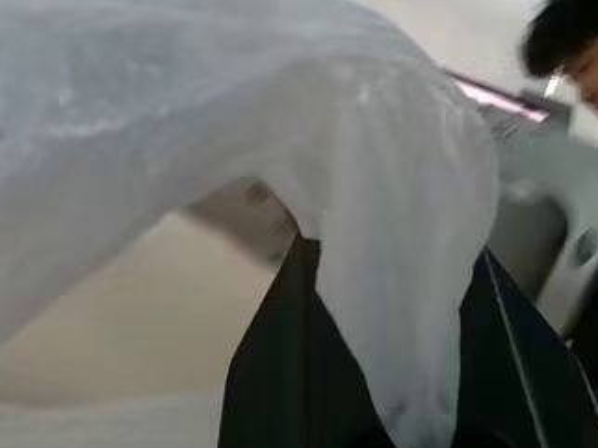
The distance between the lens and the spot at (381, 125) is 7.2 cm.
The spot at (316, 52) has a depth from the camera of 7.5 cm.
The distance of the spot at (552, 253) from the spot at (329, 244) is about 9.4 cm.
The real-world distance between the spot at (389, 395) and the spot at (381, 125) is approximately 2.5 cm.
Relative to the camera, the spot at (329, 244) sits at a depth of 6.9 cm.
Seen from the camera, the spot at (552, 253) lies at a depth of 15.0 cm.
